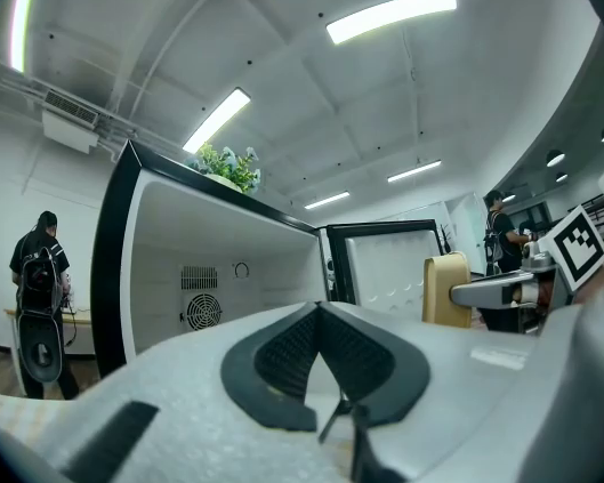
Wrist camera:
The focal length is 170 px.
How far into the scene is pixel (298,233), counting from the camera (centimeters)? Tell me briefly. Estimated at 37 cm.
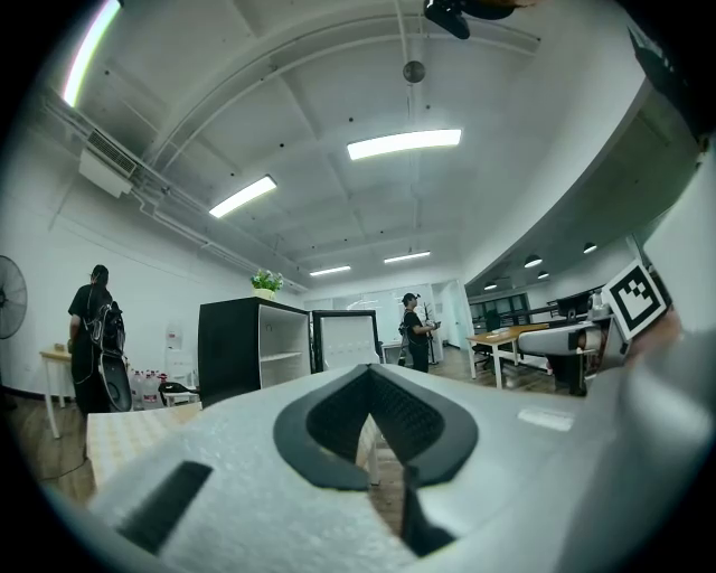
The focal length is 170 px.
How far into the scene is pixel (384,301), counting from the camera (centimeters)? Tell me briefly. Estimated at 525 cm.
